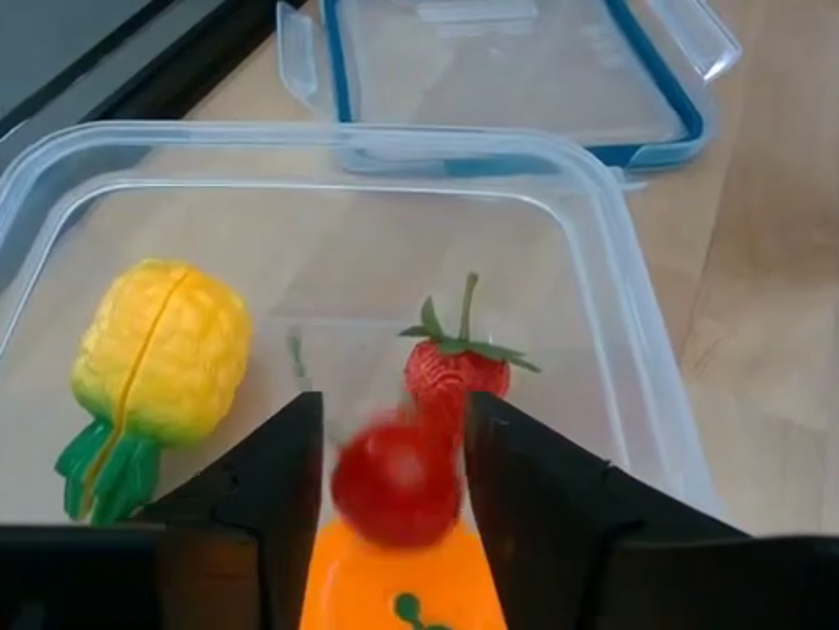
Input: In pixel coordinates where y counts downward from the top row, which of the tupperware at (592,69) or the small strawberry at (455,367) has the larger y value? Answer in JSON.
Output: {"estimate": "the small strawberry"}
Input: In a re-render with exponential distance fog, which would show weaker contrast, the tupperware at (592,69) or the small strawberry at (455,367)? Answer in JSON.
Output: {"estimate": "the tupperware"}
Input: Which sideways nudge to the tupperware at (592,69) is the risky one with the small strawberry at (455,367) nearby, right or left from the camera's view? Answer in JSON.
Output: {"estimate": "left"}
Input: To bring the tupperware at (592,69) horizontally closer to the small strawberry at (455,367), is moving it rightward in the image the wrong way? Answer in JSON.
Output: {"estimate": "yes"}
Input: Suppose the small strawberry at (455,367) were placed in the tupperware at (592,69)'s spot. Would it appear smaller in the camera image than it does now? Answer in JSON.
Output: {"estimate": "yes"}
